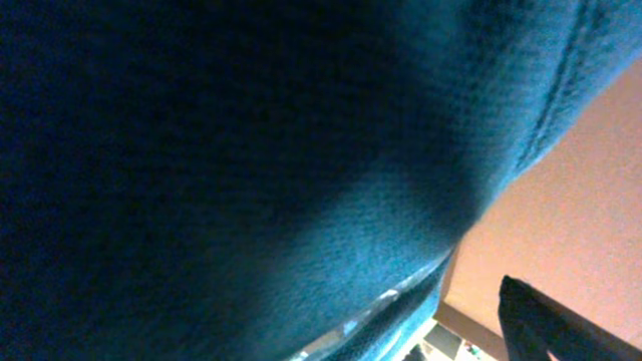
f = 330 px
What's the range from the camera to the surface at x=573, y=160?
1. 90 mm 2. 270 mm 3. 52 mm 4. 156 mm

2

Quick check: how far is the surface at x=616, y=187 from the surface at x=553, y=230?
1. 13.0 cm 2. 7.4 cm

2

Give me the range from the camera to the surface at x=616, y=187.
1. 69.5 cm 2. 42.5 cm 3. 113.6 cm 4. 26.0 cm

4

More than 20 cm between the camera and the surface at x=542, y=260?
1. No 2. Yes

2

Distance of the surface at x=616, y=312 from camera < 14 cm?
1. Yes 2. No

2

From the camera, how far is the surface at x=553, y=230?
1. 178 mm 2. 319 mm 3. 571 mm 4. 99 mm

2

